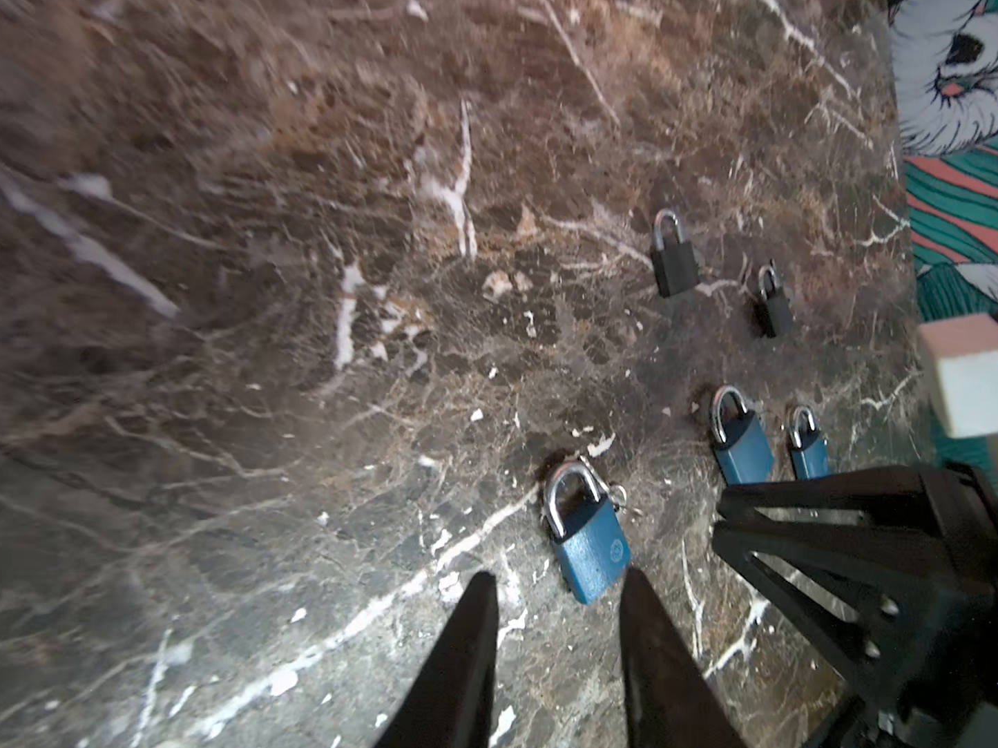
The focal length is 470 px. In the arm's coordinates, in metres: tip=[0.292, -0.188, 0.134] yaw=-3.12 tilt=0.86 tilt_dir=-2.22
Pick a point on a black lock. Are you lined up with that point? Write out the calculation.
Black lock: pixel (673, 258)
Going straight down, the gripper lands at: (376, 508)
Error right in the image: about 0.171 m
Error up in the image: about 0.123 m
Image right, in the arm's axes = (cos(yaw), sin(yaw)) = (cos(-3.12), sin(-3.12)) = (-1.000, -0.022)
Image up, in the arm's axes = (-sin(yaw), cos(yaw)) = (0.022, -1.000)
Move = error right * image right + error up * image up = 0.171 * (-1.000, -0.022) + 0.123 * (0.022, -1.000) = (-0.168, -0.127) m
Target = tip + move = (0.292, -0.188) + (-0.168, -0.127) = (0.124, -0.315) m
Distance to move = sqrt((-0.168)^2 + (-0.127)^2) = 0.211 m
Lined up (within 0.02 m)? 0.211 >= 0.02, so no
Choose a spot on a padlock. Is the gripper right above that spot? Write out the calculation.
Padlock: pixel (590, 543)
Going straight down, the gripper lands at: (376, 508)
Error right in the image: about 0.102 m
Error up in the image: about -0.025 m
Image right, in the arm's axes = (cos(yaw), sin(yaw)) = (cos(-3.12), sin(-3.12)) = (-1.000, -0.022)
Image up, in the arm's axes = (-sin(yaw), cos(yaw)) = (0.022, -1.000)
Move = error right * image right + error up * image up = 0.102 * (-1.000, -0.022) + (-0.025) * (0.022, -1.000) = (-0.103, 0.023) m
Target = tip + move = (0.292, -0.188) + (-0.103, 0.023) = (0.189, -0.165) m
Distance to move = sqrt((-0.103)^2 + 0.023^2) = 0.106 m
Lined up (within 0.02 m)? 0.106 >= 0.02, so no
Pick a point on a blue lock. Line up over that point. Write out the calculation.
Blue lock: pixel (807, 445)
Going straight down, the gripper lands at: (376, 508)
Error right in the image: about 0.333 m
Error up in the image: about 0.009 m
Image right, in the arm's axes = (cos(yaw), sin(yaw)) = (cos(-3.12), sin(-3.12)) = (-1.000, -0.022)
Image up, in the arm's axes = (-sin(yaw), cos(yaw)) = (0.022, -1.000)
Move = error right * image right + error up * image up = 0.333 * (-1.000, -0.022) + 0.009 * (0.022, -1.000) = (-0.333, -0.016) m
Target = tip + move = (0.292, -0.188) + (-0.333, -0.016) = (-0.041, -0.204) m
Distance to move = sqrt((-0.333)^2 + (-0.016)^2) = 0.333 m
Lined up before moving (within 0.02 m)? 0.333 >= 0.02, so no
